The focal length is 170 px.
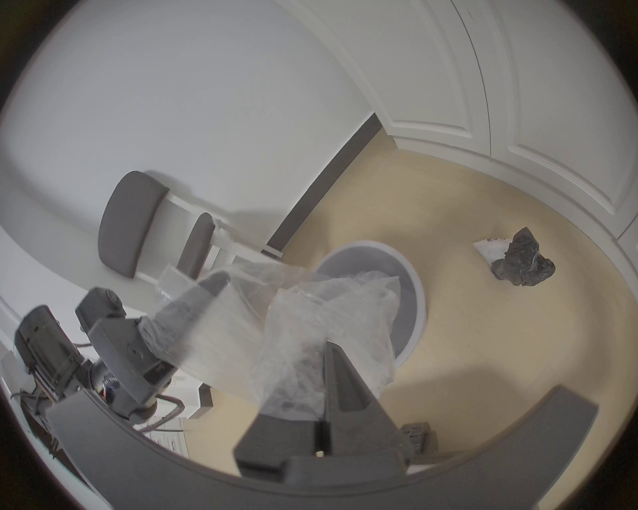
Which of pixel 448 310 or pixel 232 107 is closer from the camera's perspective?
pixel 448 310

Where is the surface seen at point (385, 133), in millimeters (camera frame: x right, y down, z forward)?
(329, -609, 709)

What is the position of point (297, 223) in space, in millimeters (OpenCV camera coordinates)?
(-112, -162, 859)

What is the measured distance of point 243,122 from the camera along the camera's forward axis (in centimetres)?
50.4

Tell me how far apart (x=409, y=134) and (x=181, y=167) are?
0.832 meters

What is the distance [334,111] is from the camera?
0.613 meters

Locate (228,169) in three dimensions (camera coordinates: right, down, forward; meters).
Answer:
(-0.355, -0.339, 0.580)

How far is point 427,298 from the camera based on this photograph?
0.385 meters

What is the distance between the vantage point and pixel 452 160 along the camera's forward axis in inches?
17.34

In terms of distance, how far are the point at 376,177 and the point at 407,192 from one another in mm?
171

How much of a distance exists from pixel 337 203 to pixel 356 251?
19.59 inches

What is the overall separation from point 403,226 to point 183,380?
4.800 feet

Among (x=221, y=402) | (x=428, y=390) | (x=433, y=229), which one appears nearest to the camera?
(x=428, y=390)

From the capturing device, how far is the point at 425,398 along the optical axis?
0.287 meters

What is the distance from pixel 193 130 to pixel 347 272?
2.311 feet

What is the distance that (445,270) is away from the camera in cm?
38.0

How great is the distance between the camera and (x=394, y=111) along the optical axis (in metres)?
0.426

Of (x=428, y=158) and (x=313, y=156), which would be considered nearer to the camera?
(x=428, y=158)

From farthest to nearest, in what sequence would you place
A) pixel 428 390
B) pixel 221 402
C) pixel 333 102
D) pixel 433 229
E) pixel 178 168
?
pixel 221 402 > pixel 333 102 > pixel 178 168 > pixel 433 229 > pixel 428 390

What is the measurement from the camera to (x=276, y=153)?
630mm

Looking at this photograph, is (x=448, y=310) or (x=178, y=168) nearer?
(x=448, y=310)

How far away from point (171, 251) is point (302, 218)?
2.119 ft

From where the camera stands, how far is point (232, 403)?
72.5cm
